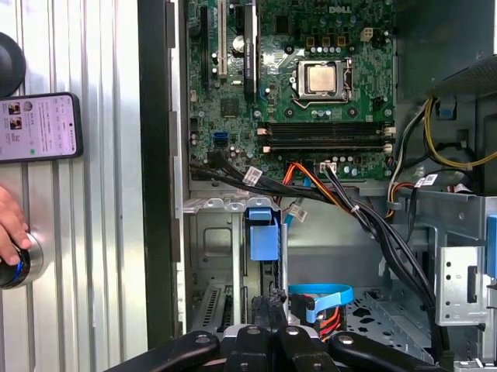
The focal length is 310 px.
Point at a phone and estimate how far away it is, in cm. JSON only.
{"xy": [40, 125], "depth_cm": 37.0}
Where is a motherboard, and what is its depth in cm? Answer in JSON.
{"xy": [290, 77], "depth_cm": 36.3}
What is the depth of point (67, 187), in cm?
38.7
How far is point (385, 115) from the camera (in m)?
0.366
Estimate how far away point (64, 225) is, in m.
0.389
